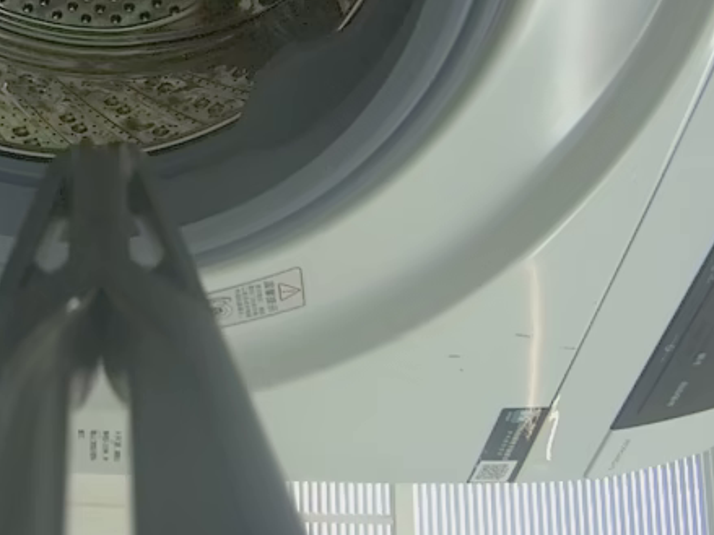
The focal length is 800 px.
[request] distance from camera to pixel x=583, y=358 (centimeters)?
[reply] About 44.6 cm.
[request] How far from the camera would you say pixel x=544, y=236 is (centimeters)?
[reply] About 38.1 cm.
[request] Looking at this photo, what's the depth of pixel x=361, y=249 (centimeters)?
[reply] About 39.1 cm.
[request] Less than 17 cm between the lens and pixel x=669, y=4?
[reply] No.
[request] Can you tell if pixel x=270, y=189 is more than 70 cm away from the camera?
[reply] No.
